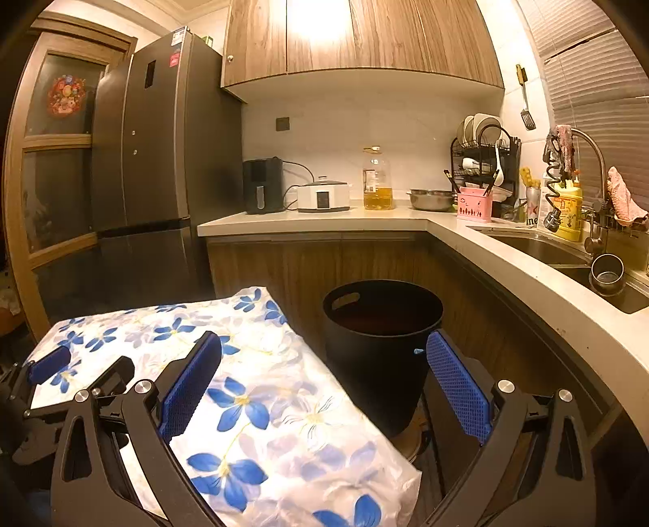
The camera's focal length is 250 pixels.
Quick one: the spot at (x=469, y=219) or the spot at (x=290, y=93), which is farther out from the camera?
A) the spot at (x=290, y=93) B) the spot at (x=469, y=219)
A
What distance is the spot at (x=270, y=279) from the camera at?
A) 1073 millimetres B) 501 millimetres C) 234 millimetres
A
So how far away from us is the spot at (x=194, y=71) in this picture?
A) 259 millimetres B) 783 millimetres C) 450 millimetres D) 149 millimetres
B
What's the z-distance of the spot at (x=292, y=177) from the camera?
A) 831 millimetres B) 1458 millimetres C) 2558 millimetres
B
Does the spot at (x=271, y=339) or the spot at (x=335, y=168) sit farther from the camera?
A) the spot at (x=271, y=339) B) the spot at (x=335, y=168)
B
